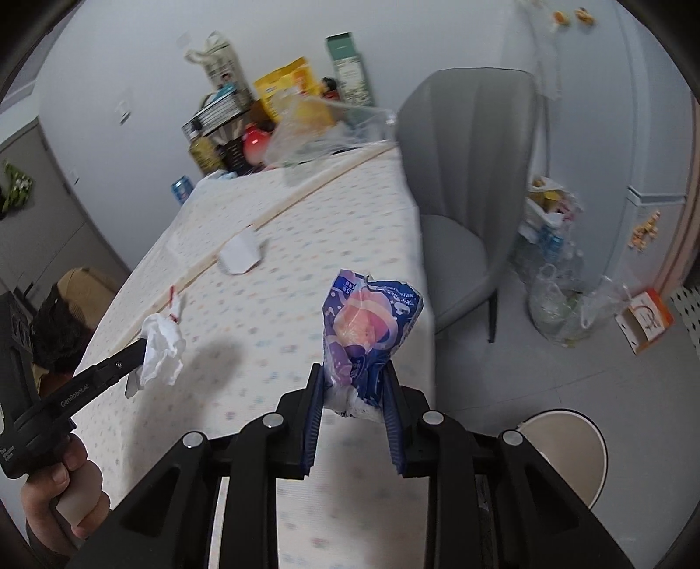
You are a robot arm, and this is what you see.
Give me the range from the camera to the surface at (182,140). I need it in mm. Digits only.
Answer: 874
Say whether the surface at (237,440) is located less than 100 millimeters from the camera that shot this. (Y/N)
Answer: Y
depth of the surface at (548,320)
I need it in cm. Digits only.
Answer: 76.4
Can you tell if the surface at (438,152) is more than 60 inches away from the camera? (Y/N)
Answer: N
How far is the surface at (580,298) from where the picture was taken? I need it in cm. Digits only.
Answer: 65.7
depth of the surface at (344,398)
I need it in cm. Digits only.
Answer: 10.9
